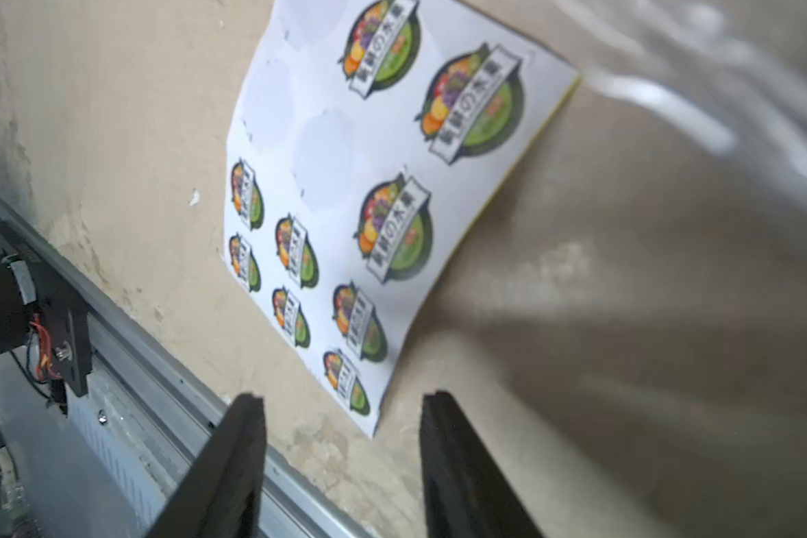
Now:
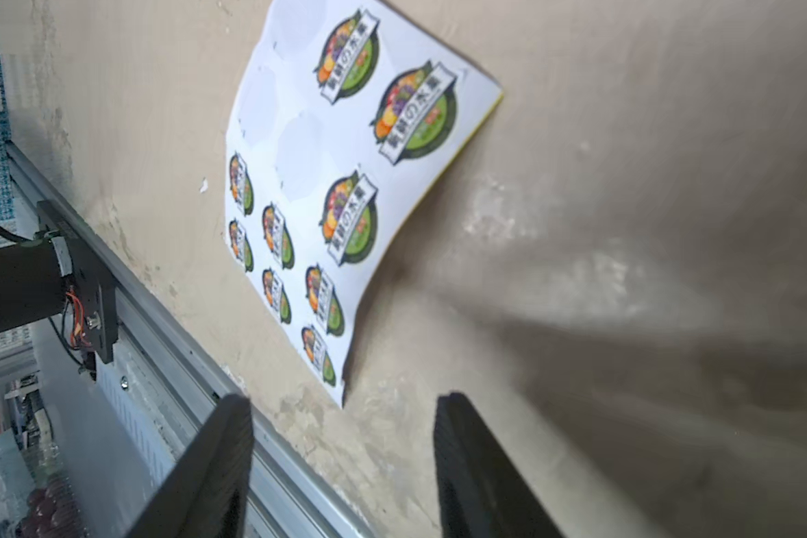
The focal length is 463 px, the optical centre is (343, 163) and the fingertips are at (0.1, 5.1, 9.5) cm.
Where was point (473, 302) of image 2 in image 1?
[544, 316]
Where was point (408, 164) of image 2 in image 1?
[468, 163]
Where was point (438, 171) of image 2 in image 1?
[506, 169]
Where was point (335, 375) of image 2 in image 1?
[369, 404]
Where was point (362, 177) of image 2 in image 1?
[410, 180]
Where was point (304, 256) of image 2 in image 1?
[333, 274]
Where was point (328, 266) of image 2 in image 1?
[367, 284]
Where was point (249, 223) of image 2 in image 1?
[257, 238]
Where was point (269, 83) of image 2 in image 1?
[281, 79]
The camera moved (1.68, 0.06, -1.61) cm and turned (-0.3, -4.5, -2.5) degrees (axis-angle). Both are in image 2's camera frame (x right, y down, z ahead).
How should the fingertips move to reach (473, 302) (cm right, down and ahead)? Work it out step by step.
Match in image 1: (544, 316)
Lens distortion: small
Corrected for the turn = (544, 316) rotated by (0.3, 4.5, 2.5) degrees = (581, 329)
Parallax in x = 581 - 473 = 108 px
Pixels from centre = 581 - 343 = 238 px
Depth = (focal length * move right - pixels from centre * move ahead) / parallax = (463 * 1.68 - 238 * (-1.61)) / 108 = (777.84 - (-383.18)) / 108 = 1161.02 / 108 = 10.8 cm
Right of the camera ~ 3.0 cm
Down from the camera ~ 3.0 cm
Offset = (right, down, depth) - fingertips = (3.0, 3.0, 10.8) - (0.1, 5.1, 9.5) = (2.9, -2.1, 1.3) cm
Is that point where the fingertips would close? no
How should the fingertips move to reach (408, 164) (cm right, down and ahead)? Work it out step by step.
Match in image 1: (468, 163)
Lens distortion: small
Corrected for the turn = (468, 163) rotated by (0.3, 4.5, 2.5) degrees = (508, 167)
Parallax in x = 508 - 408 = 100 px
Pixels from centre = 508 - 343 = 165 px
Depth = (focal length * move right - pixels from centre * move ahead) / parallax = (463 * 1.68 - 165 * (-1.61)) / 100 = (777.84 - (-265.65)) / 100 = 1043.49 / 100 = 10.4 cm
Right of the camera = (x - centre x) * depth / focal length = (408 - 343) * 10.4 / 463 = 1.5 cm
Down from the camera = (y - centre y) * depth / focal length = (164 - 163) * 10.4 / 463 = 0.0 cm
Offset = (right, down, depth) - fingertips = (1.5, 0.0, 10.4) - (0.1, 5.1, 9.5) = (1.4, -5.1, 0.9) cm
Is that point where the fingertips would close? no
